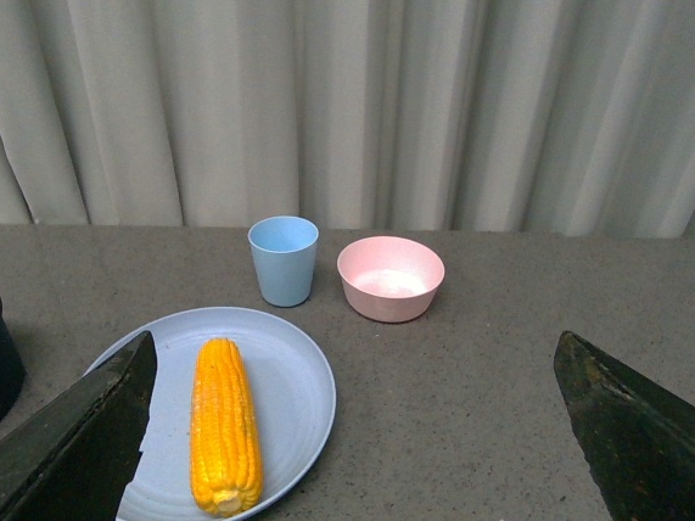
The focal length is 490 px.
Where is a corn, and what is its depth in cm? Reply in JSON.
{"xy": [223, 425], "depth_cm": 35.8}
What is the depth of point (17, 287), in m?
0.595
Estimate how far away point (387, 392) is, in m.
0.448
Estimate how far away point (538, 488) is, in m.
0.366
